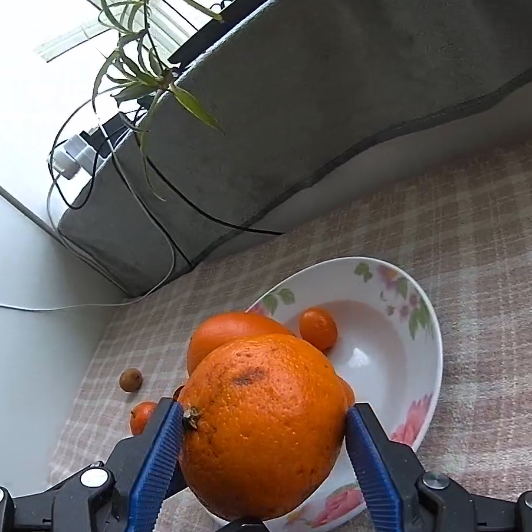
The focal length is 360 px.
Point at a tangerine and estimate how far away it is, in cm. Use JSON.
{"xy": [315, 322], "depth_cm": 23.1}
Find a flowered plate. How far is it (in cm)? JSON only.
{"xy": [387, 351], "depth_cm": 19.5}
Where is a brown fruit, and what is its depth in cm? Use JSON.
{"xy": [128, 381], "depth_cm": 41.2}
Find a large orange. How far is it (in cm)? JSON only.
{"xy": [263, 402], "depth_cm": 10.9}
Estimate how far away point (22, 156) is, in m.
0.53
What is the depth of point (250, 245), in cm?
43.3
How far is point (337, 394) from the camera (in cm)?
11.9
